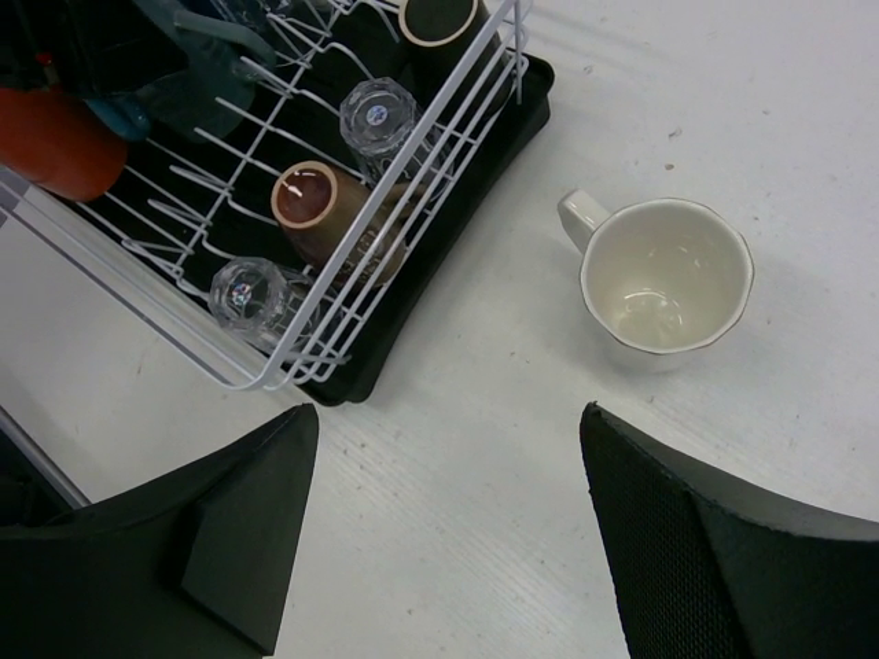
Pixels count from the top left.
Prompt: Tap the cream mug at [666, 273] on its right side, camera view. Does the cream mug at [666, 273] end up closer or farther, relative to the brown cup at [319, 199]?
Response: Closer.

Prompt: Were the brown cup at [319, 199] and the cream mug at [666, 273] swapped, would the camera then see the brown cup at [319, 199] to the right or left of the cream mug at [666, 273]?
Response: Right.

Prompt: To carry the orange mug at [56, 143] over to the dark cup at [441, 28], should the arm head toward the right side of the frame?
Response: Yes.

